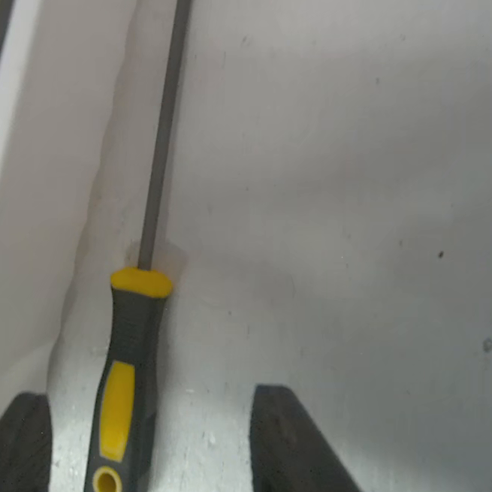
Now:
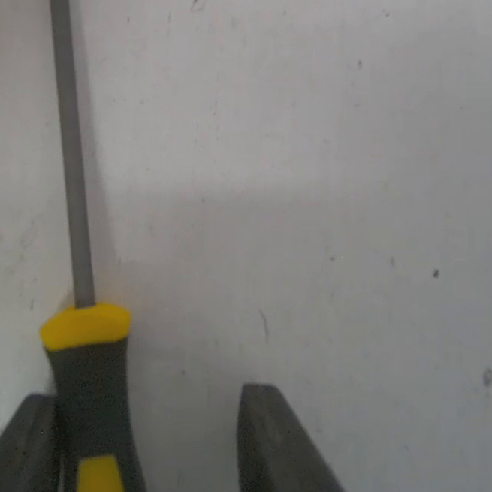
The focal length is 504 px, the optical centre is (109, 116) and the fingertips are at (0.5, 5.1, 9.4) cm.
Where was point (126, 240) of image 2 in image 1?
[190, 216]
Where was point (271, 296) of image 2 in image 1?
[296, 263]
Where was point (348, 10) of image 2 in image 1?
[368, 38]
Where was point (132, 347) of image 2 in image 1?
[181, 294]
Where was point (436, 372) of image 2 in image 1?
[437, 335]
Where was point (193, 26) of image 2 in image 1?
[242, 58]
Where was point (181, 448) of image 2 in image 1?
[225, 366]
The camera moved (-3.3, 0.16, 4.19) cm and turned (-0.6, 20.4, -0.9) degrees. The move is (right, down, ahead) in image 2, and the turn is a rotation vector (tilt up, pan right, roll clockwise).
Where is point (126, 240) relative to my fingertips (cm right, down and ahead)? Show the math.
In image 1: (190, 216)
Lens distortion: small
With the camera's turn undone = (190, 216) rotated by (0.6, -20.4, 0.9) degrees = (7, 211)
Parallax in x = 7 − 126 = -119 px
Pixels from centre = 7 − 109 = -102 px
Depth = (focal length × move right − pixels from centre × move ahead) ÷ parallax = (504 × (-3.3) − (-102) × 4.19) ÷ (-119) = (-1663.2 − (-427.38)) ÷ (-119) = -1235.82 ÷ (-119) = 10.4 cm
Right of the camera = (x − centre x) × depth ÷ focal length = (126 − 109) × 10.4 ÷ 504 = 0.4 cm
Down from the camera = (y − centre y) × depth ÷ focal length = (240 − 116) × 10.4 ÷ 504 = 2.6 cm
Offset = (right, down, depth) − fingertips = (0.4, 2.6, 10.4) − (0.5, 5.1, 9.4) = (-0.1, -2.5, 1.0) cm
Would closing now pinch that exact spot? no
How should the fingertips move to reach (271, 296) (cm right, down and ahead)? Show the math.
In image 1: (296, 263)
Lens distortion: small
With the camera's turn undone = (296, 263) rotated by (0.6, -20.4, 0.9) degrees = (106, 250)
Parallax in x = 106 − 271 = -165 px
Pixels from centre = 106 − 109 = -3 px
Depth = (focal length × move right − pixels from centre × move ahead) ÷ parallax = (504 × (-3.3) − (-3) × 4.19) ÷ (-165) = (-1663.2 − (-12.57)) ÷ (-165) = -1650.63 ÷ (-165) = 10.0 cm
Right of the camera ≈ 3.2 cm
Down from the camera ≈ 3.3 cm
Offset = (right, down, depth) − fingertips = (3.2, 3.3, 10.0) − (0.5, 5.1, 9.4) = (2.7, -1.8, 0.6) cm
Would closing now pinch that exact spot? maybe
